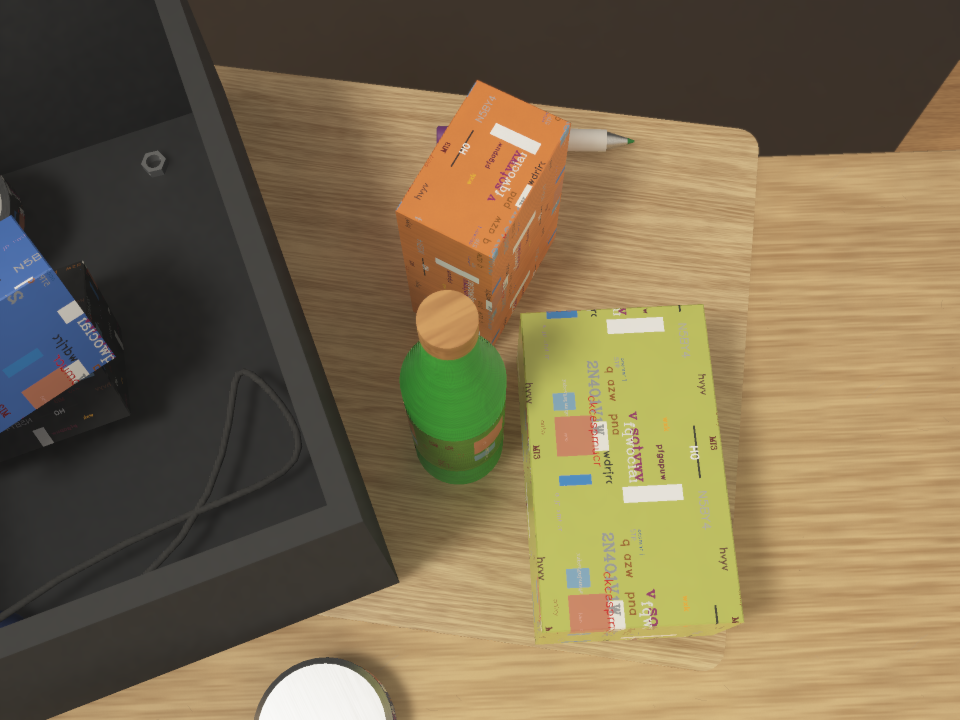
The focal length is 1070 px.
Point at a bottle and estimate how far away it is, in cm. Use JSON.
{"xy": [454, 391], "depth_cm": 56.1}
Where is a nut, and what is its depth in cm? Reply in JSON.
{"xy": [151, 159], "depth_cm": 79.4}
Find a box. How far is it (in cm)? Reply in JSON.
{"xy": [485, 205], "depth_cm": 61.2}
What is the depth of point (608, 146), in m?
0.791
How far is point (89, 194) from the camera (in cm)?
78.9
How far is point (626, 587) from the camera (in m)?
0.606
